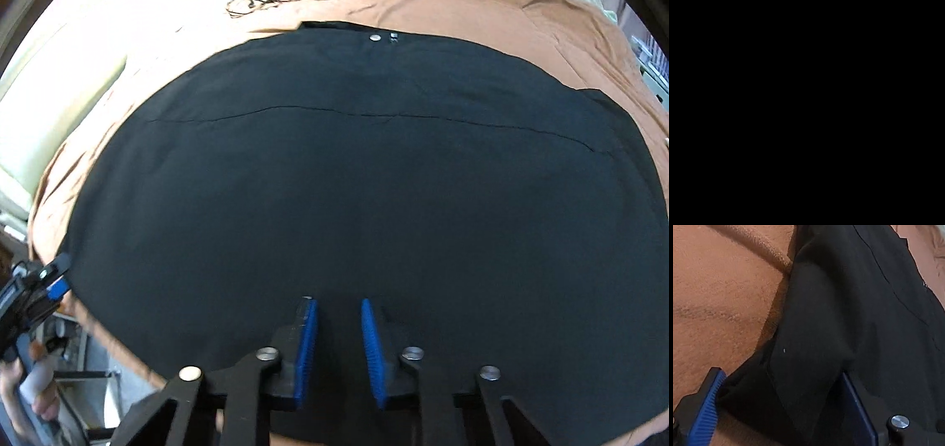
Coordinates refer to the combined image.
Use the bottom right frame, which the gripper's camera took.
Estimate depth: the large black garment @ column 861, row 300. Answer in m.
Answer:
0.144 m
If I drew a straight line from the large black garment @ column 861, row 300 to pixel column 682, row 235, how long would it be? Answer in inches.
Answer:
4.6 in
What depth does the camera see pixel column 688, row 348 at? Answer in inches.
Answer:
4.3 in
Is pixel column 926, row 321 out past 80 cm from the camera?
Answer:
no
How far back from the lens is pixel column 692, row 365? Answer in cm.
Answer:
10.9 cm
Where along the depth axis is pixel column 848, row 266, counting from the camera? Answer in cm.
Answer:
15.3 cm
